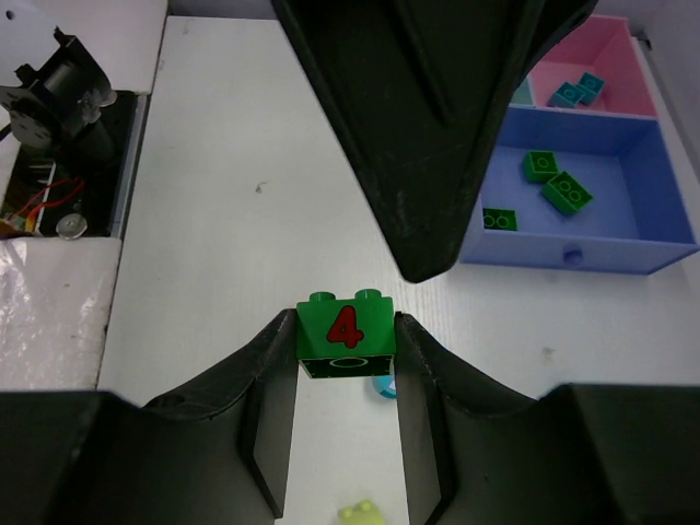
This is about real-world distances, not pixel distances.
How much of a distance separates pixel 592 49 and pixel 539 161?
0.731 ft

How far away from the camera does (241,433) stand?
7.0 cm

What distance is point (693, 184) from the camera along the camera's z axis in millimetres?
550

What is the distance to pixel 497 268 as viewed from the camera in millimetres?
473

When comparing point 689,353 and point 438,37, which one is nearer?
point 438,37

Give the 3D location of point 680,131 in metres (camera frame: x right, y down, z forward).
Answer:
(0.473, -0.182, 0.601)

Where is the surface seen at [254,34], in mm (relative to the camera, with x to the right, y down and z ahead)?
(-127, -311, 589)

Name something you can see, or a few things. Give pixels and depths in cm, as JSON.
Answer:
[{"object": "pink tray", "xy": [625, 66], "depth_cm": 54.8}, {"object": "medium-blue tray", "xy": [580, 246], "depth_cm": 42.2}]

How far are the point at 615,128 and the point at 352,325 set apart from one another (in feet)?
1.670

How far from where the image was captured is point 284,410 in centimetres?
11.0

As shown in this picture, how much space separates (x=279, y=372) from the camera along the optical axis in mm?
103

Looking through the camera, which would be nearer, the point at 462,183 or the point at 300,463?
the point at 462,183

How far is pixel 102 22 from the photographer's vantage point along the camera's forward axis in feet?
1.866

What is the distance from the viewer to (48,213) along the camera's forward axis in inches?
17.78

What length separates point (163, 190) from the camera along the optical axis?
1.573ft

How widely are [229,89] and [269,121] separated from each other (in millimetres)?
75

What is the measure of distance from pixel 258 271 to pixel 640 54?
67.2cm

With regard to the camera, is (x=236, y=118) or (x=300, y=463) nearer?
(x=300, y=463)
